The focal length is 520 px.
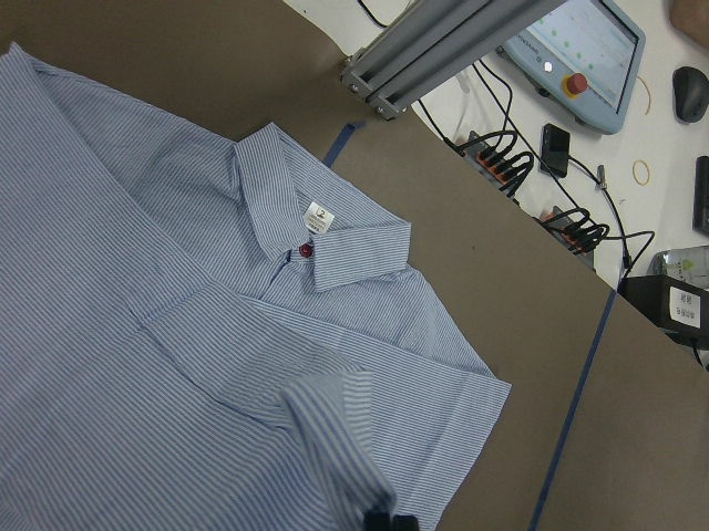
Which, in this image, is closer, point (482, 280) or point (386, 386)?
point (386, 386)

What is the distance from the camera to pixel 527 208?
0.744m

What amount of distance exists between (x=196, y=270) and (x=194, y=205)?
0.055 meters

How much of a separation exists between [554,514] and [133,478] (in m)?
0.457

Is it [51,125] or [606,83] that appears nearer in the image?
[51,125]

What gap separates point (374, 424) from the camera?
476 mm

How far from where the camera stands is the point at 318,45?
48.9 cm

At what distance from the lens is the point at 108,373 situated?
0.374m

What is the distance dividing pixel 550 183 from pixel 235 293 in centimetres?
54.2

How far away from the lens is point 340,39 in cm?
62.3

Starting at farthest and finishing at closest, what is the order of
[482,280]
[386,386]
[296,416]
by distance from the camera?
[482,280], [386,386], [296,416]

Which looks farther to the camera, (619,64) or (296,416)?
(619,64)

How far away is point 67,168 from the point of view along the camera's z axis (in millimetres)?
380

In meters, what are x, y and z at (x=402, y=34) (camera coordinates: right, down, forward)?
(0.038, -0.185, 0.408)

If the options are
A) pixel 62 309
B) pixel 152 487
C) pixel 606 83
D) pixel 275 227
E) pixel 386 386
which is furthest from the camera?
pixel 606 83

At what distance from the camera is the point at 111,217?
0.390 metres

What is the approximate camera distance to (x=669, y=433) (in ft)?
2.243

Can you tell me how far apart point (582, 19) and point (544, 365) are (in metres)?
0.555

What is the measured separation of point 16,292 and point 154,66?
20.5 cm

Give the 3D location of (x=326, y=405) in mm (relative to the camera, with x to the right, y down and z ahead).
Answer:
(-11, 50, 190)

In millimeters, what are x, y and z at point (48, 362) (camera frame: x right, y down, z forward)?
(-214, 66, 359)

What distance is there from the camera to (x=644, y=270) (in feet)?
2.814

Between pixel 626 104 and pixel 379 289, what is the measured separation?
1.957 ft
